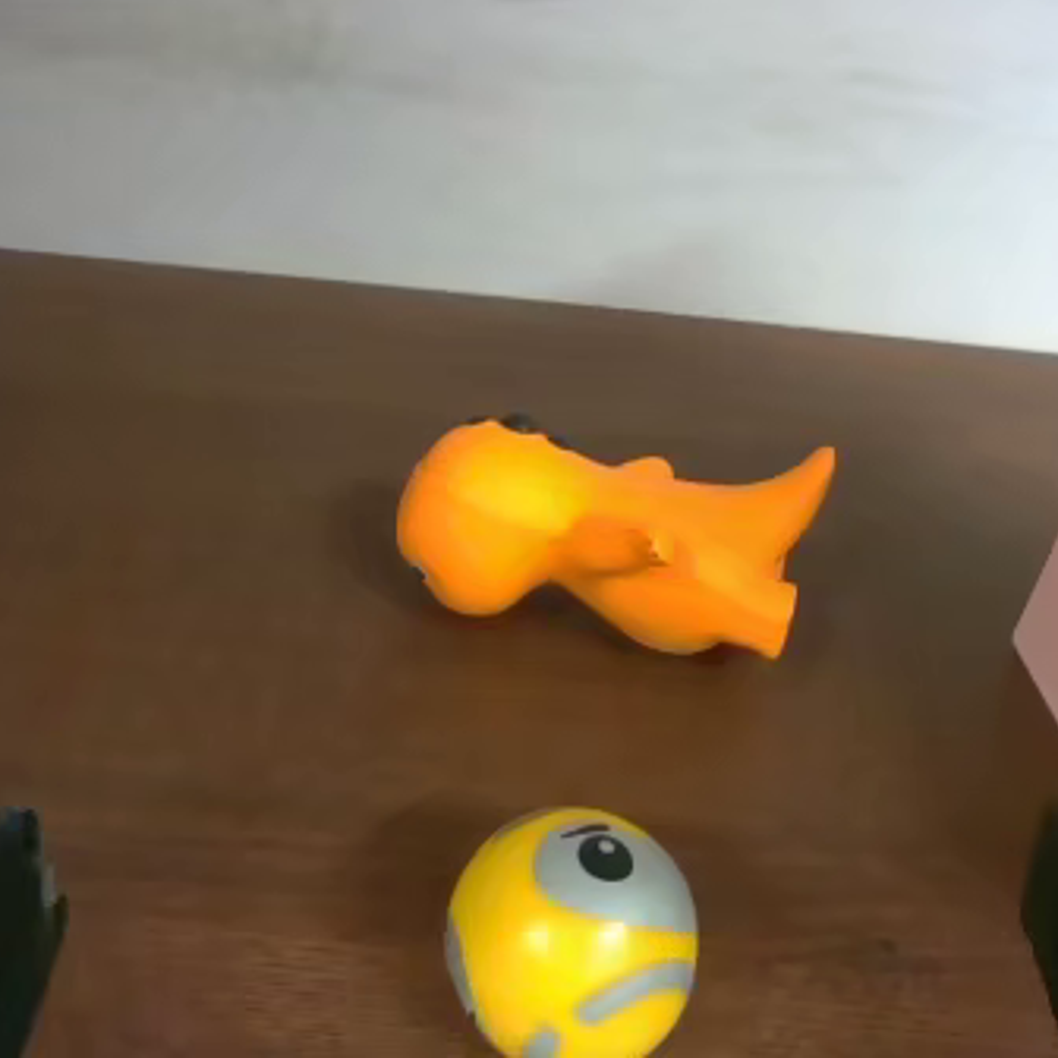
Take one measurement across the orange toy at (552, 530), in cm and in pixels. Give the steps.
Real size: about 12.9 cm
Opposite edges: (401, 515), (787, 554)
Apparent size = sqrt((787 - 401)^2 + (554 - 515)^2) = 388 px
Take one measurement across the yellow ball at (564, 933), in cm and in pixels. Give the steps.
Real size: about 5.5 cm
Opposite edges: (448, 933), (694, 933)
Apparent size = 694 - 448 = 246 px
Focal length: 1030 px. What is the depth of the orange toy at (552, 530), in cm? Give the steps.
Distance from the camera = focal length * real size / apparent size = 1030 * 12.9 / 388 = 34.2 cm
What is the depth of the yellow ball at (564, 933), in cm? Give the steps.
Distance from the camera = focal length * real size / apparent size = 1030 * 5.5 / 246 = 23.0 cm
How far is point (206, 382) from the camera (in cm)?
49.7
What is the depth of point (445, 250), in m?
0.608
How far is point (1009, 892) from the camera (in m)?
0.290
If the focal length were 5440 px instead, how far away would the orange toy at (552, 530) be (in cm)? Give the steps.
Distance from the camera = focal length * real size / apparent size = 5440 * 12.9 / 388 = 180.9 cm
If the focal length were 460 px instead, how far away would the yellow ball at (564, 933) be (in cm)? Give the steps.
Distance from the camera = focal length * real size / apparent size = 460 * 5.5 / 246 = 10.3 cm
